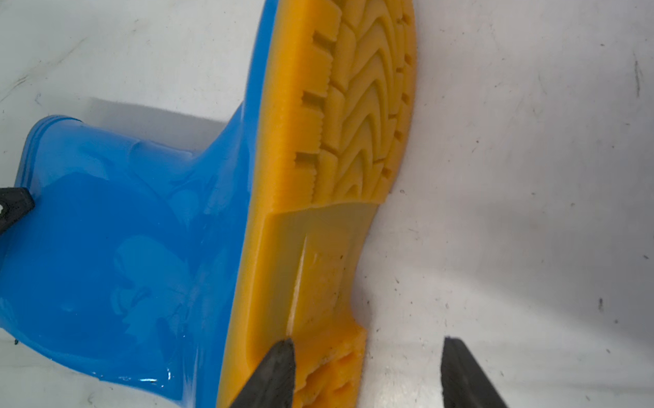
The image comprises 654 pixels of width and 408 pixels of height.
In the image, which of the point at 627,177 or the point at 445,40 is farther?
the point at 445,40

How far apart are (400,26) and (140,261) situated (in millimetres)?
198

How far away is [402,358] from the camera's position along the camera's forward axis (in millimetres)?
171

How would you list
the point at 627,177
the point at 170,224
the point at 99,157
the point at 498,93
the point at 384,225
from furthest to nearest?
the point at 99,157, the point at 170,224, the point at 384,225, the point at 498,93, the point at 627,177

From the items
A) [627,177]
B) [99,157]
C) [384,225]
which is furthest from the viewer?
[99,157]

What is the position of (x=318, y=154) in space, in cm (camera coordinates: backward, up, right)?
(-11.3, 1.5, -0.2)

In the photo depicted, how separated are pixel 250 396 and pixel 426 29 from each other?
0.533ft

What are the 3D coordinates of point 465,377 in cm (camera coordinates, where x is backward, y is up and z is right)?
(-8.5, -3.8, 3.4)

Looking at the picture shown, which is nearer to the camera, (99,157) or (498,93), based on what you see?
(498,93)

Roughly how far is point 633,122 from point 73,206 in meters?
0.317

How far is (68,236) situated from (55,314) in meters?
0.047

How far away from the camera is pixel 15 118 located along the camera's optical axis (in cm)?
37.8

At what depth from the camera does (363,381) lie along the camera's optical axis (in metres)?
0.180

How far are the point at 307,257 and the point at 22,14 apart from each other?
1.526 ft

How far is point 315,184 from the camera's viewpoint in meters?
0.115

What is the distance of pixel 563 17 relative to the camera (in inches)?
5.33

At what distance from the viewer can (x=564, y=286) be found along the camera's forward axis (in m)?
0.136

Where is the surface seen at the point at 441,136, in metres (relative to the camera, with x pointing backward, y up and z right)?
(-0.162, 0.031, 0.056)

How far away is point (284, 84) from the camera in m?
0.102

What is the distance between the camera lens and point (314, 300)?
0.429ft

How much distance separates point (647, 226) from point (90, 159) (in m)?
0.306

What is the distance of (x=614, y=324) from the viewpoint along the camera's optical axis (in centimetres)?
12.7

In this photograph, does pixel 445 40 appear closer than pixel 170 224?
Yes
